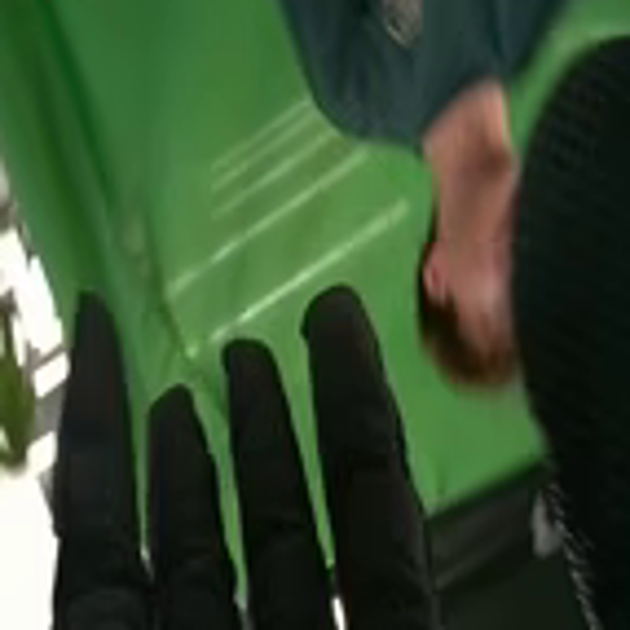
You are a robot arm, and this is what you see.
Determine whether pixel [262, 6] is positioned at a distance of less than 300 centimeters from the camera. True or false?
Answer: true
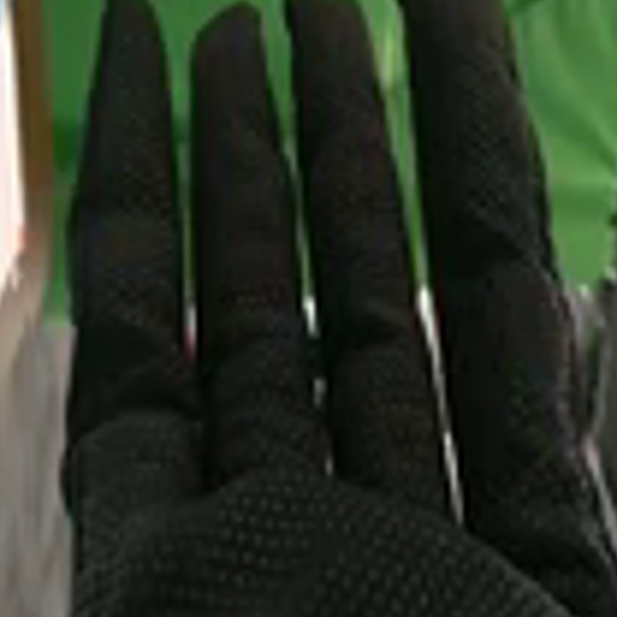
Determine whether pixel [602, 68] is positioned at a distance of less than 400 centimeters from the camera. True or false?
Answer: true
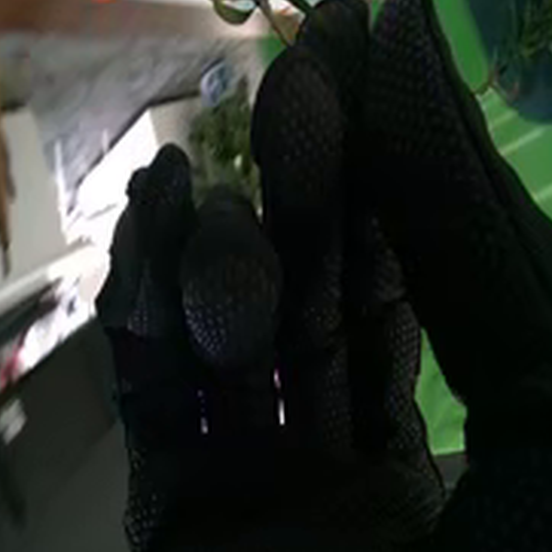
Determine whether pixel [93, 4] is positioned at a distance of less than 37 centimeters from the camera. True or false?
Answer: true
